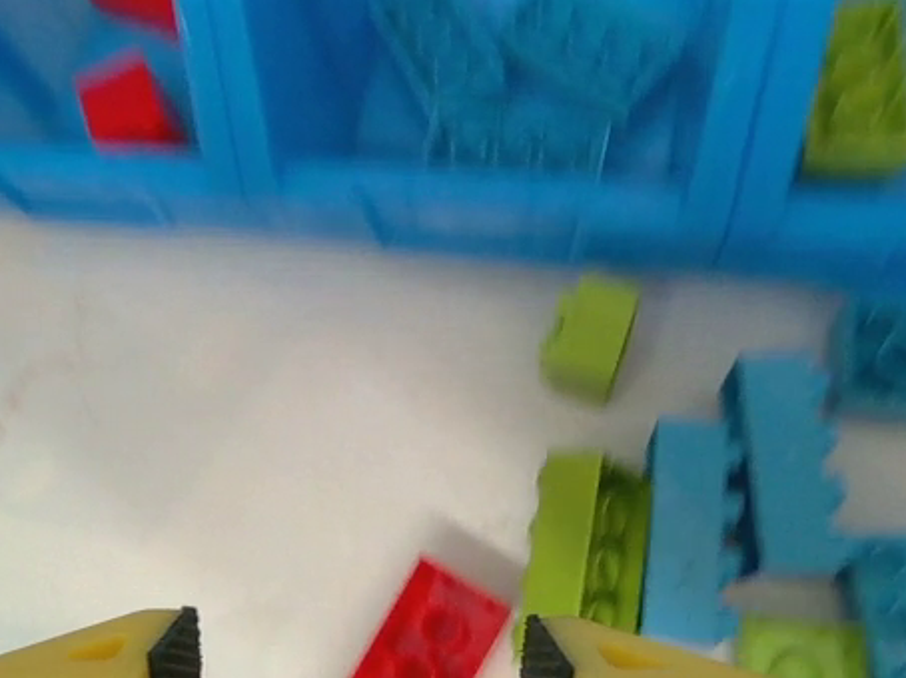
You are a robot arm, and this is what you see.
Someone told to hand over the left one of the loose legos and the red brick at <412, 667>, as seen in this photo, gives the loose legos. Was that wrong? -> yes
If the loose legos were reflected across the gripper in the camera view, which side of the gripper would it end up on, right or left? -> left
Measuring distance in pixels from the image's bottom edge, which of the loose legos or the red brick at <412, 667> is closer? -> the red brick
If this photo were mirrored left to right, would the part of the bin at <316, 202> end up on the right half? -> yes
